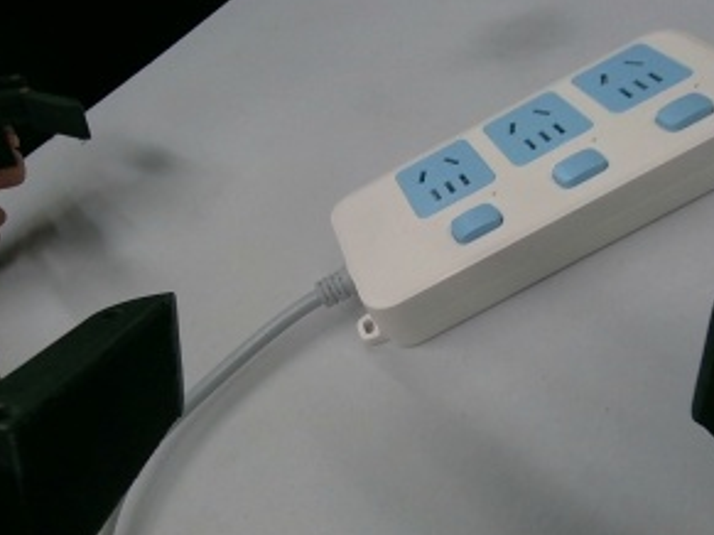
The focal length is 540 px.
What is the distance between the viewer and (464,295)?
19.3 cm

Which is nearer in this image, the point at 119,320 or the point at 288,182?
the point at 119,320

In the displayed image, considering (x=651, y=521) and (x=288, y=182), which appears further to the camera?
(x=288, y=182)

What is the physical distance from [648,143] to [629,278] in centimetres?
4.8

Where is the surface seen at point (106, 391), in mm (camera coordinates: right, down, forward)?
(-34, 17, 73)

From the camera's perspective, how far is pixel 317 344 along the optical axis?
9.02 inches

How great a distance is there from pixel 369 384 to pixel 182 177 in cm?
24.2

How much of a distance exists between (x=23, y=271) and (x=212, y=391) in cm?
25.6

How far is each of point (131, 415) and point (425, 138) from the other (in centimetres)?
23.9

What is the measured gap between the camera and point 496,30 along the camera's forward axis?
0.327 metres

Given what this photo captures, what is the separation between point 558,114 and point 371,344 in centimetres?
12.0

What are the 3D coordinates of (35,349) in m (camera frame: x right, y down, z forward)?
(-0.189, 0.048, 0.322)

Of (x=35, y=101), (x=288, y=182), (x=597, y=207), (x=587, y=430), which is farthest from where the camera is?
(x=35, y=101)

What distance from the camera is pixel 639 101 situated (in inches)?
7.75

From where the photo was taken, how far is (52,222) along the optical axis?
429mm

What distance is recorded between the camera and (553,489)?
154mm

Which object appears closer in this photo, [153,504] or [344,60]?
[153,504]

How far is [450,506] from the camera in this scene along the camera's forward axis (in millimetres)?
164

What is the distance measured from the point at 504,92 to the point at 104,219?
11.36 inches

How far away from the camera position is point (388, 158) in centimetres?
29.1

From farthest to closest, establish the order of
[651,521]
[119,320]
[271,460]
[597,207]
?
[271,460], [597,207], [651,521], [119,320]

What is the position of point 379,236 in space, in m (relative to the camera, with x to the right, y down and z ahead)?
(0.009, -0.012, 0.211)

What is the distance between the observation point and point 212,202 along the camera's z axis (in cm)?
34.2
